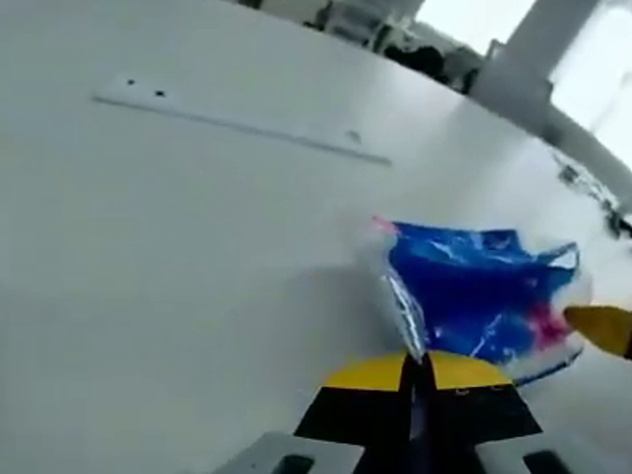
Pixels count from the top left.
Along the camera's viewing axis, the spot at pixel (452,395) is 3.0 in out.
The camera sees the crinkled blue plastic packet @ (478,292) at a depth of 5.6 in.
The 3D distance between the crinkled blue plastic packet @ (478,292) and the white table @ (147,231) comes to 6.5 in.
